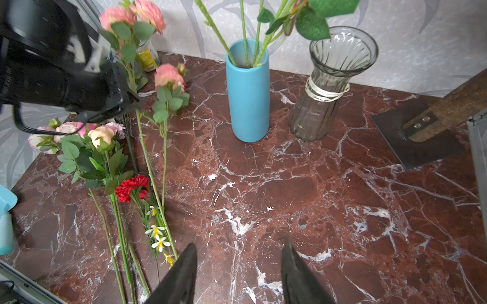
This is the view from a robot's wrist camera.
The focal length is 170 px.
In 'from the camera, the pink flower at (114, 15) is on the ___ of the jar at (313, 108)', which option is correct, right or left?
1. left
2. right
Answer: 1.
Which of the pink flower at (114, 15) or the blue vase survives longer if the picture is cropped downward from its top?
1. the blue vase
2. the pink flower
Answer: 1.
A person faces the camera. To push the jar toward the pink flower at (114, 15), which way should they slide it, their right or left?
1. left
2. right
Answer: 2.
Pulling a blind down over this picture from the top, which disappears first: the blue vase or the pink flower at (114, 15)?
1. the blue vase
2. the pink flower
Answer: 2.
